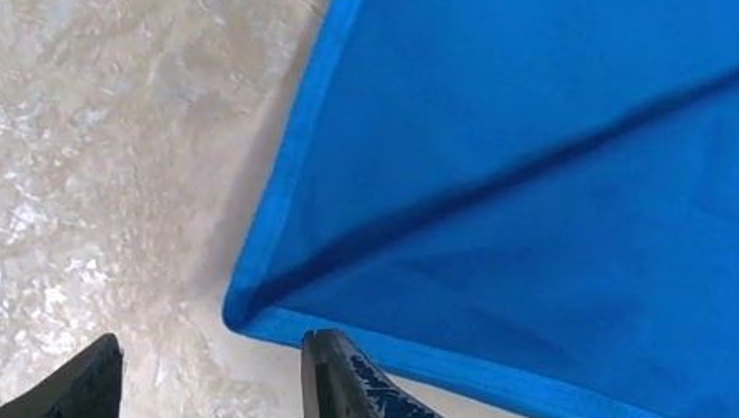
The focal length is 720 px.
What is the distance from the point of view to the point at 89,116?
8.17 inches

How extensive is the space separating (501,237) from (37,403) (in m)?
0.170

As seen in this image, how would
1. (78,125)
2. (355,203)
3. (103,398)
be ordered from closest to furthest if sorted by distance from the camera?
(103,398), (78,125), (355,203)

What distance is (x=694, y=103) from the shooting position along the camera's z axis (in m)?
0.249

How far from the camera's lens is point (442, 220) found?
0.775ft

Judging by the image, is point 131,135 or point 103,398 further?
point 131,135

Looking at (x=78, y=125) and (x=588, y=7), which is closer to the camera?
(x=78, y=125)

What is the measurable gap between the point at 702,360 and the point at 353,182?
135 mm

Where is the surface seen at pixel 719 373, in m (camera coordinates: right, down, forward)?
(0.117, 0.056, 0.263)

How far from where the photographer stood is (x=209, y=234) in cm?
22.2

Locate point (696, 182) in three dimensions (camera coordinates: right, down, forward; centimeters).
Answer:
(10.5, -0.9, 25.3)

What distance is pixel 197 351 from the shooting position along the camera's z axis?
22.7 cm

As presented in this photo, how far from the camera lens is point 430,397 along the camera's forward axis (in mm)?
249

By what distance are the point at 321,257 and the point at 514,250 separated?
0.063 meters

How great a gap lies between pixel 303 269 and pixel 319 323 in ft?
0.058

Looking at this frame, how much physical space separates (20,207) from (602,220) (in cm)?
18.5

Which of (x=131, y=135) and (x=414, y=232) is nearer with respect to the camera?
(x=131, y=135)

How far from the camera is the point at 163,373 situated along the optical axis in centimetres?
22.6

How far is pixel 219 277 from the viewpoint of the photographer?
225 millimetres

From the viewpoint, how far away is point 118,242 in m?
0.216

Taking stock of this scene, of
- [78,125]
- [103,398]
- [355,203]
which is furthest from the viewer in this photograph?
[355,203]

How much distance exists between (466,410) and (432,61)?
118 mm

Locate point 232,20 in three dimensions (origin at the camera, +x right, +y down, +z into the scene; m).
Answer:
(-0.041, -0.056, 0.213)
